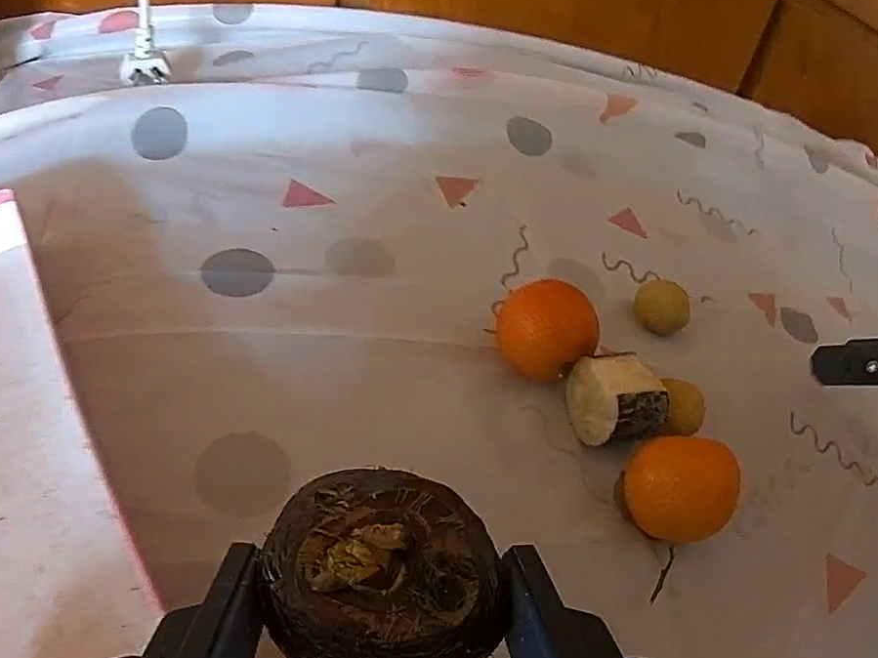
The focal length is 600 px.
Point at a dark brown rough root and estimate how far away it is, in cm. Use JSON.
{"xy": [383, 590], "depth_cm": 9.8}
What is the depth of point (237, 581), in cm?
10.0
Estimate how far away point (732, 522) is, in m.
0.197
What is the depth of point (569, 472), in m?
0.202
